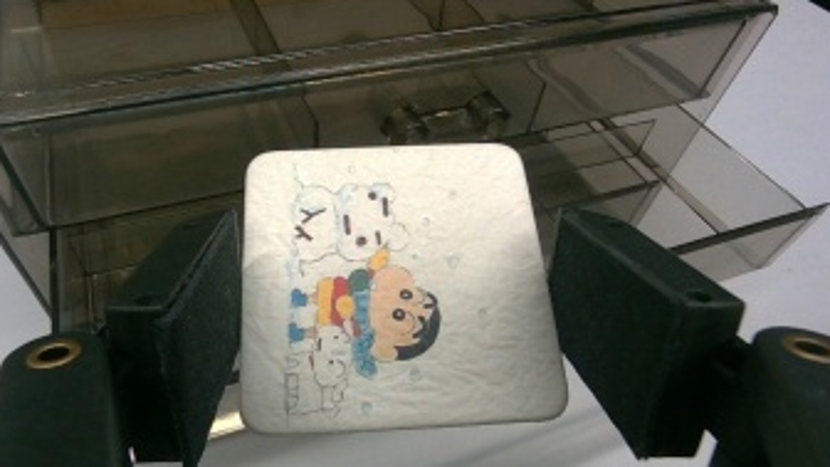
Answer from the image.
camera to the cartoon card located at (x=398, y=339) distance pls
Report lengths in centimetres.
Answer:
9.5 cm
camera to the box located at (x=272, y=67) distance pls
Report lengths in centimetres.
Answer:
12.9 cm
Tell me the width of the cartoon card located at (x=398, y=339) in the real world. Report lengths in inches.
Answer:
2.2 in
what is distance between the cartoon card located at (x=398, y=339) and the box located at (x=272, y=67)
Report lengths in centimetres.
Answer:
7.5 cm
